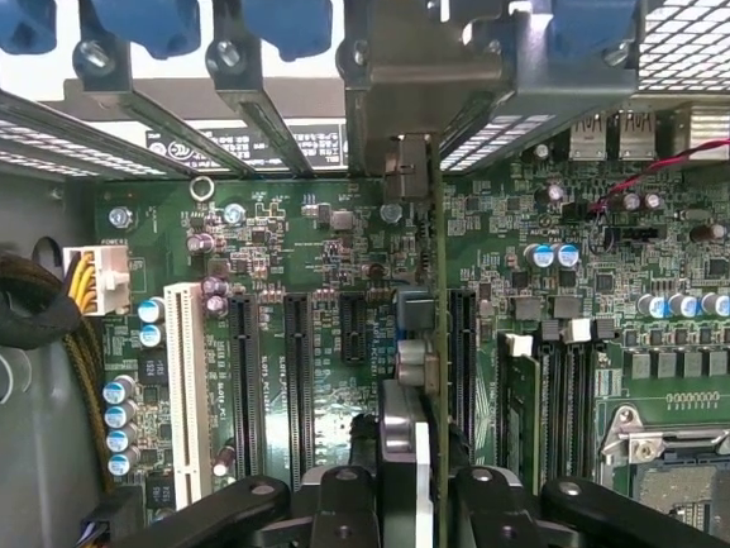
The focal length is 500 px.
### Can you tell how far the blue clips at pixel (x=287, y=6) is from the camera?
67 mm.

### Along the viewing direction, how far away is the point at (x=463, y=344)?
Its depth is about 185 mm.

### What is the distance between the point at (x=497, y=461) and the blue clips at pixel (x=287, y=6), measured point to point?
About 178 mm, straight-line.

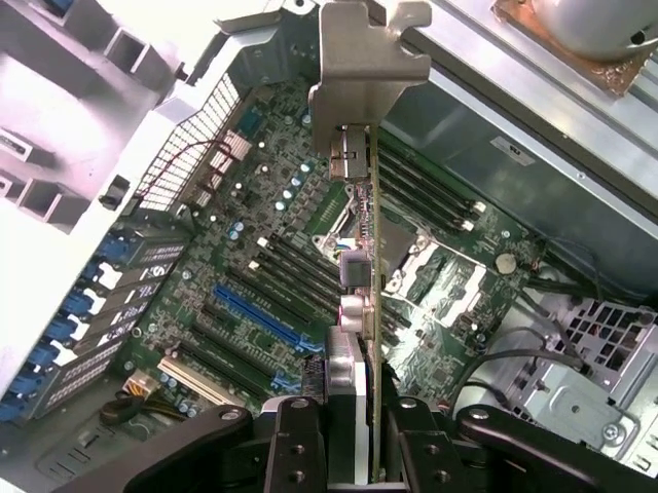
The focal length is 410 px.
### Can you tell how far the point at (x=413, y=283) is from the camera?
370 mm.

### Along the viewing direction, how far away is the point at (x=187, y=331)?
Its depth is about 374 mm.

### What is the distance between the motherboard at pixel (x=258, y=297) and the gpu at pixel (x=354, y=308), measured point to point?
About 245 mm, straight-line.

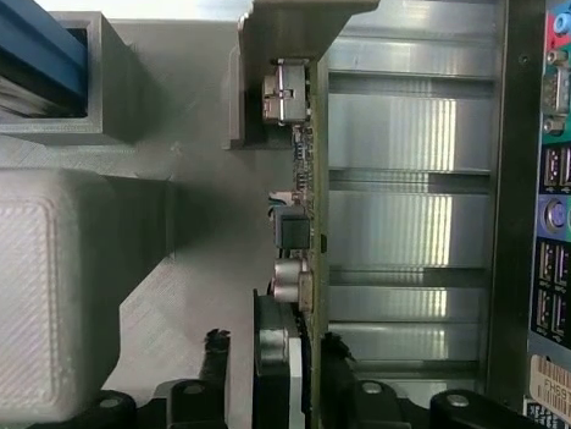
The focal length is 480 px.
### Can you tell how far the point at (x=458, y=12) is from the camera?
201 mm.

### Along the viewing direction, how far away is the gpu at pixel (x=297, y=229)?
Its depth is about 120 mm.

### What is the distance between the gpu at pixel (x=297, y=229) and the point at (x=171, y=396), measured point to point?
About 48 mm, straight-line.

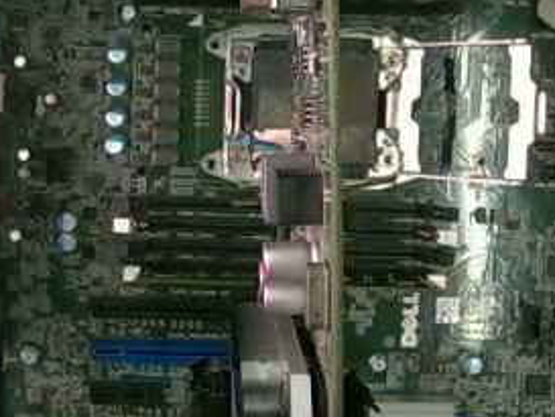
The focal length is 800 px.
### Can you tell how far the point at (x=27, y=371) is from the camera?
378 mm.

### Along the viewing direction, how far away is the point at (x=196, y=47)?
Its depth is about 366 mm.

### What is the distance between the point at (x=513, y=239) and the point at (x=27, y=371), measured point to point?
About 239 mm, straight-line.

